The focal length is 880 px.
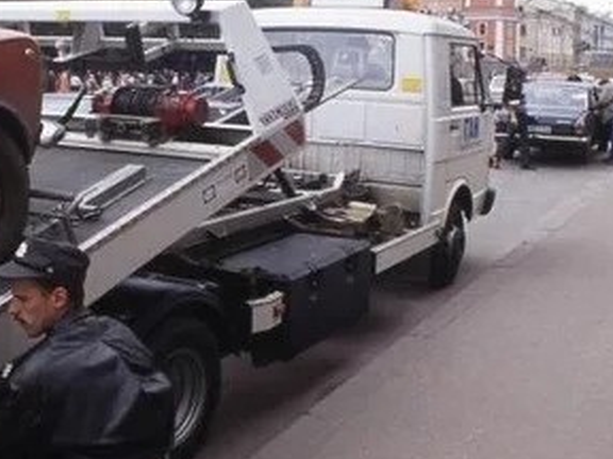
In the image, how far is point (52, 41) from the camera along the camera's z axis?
5.21m

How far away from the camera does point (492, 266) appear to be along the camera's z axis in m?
8.39

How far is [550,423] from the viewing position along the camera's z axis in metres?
4.56

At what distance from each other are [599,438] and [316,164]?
3.32m

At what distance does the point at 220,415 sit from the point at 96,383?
2152 mm

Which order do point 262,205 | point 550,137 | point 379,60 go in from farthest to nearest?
point 550,137 → point 379,60 → point 262,205

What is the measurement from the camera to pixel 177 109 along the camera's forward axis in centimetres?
458

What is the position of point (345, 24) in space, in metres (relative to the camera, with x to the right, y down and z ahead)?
(0.31, -1.59, 6.76)

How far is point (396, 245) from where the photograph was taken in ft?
20.9

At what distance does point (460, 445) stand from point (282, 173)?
2051mm

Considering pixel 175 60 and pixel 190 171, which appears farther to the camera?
pixel 175 60

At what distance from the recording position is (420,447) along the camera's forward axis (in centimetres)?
431

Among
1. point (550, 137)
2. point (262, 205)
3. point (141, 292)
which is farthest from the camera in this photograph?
point (550, 137)

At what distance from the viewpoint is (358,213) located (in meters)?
6.21

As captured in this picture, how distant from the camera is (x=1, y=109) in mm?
3286

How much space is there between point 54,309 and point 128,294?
100cm

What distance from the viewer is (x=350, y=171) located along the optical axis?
6.86m

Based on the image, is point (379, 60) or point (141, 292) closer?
point (141, 292)

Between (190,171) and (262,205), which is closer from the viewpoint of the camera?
(190,171)

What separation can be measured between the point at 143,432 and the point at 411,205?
4.24 metres

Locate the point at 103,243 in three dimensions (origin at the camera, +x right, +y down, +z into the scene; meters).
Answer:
(-0.80, 0.05, 3.49)

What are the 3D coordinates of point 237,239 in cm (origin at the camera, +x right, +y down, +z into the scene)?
(-39, 5, 505)

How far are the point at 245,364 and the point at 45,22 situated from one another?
2420 millimetres
